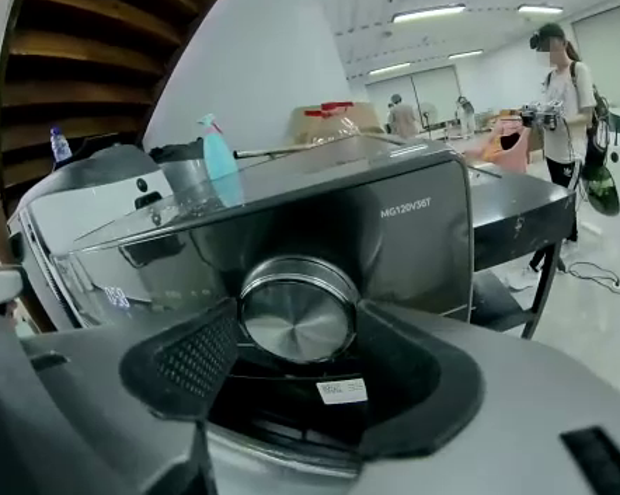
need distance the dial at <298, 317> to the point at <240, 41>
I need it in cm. Estimated: 185.7 cm.
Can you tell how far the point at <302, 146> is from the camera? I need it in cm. Approximately 93.5 cm.
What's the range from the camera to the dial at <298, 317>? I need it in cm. Maybe 10.4 cm.
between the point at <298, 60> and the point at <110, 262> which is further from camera It would be the point at <298, 60>.
